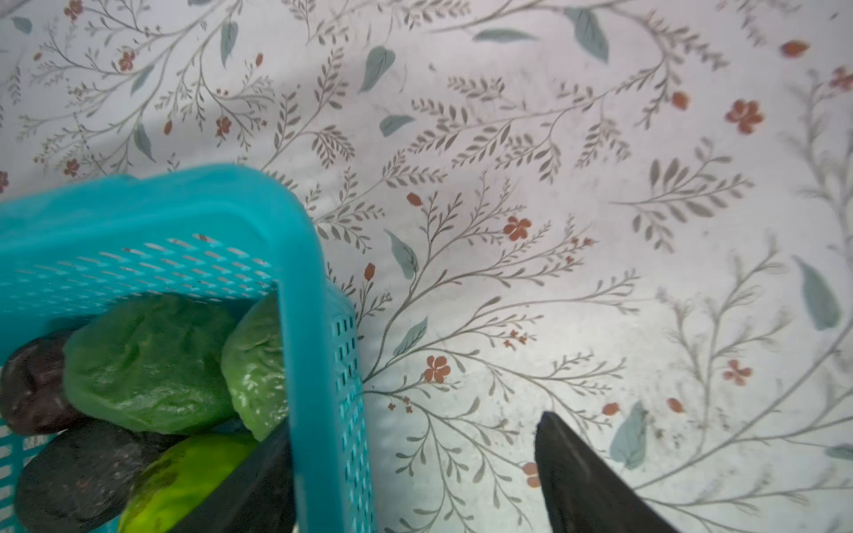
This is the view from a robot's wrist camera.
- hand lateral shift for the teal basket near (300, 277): Left 0.04 m.
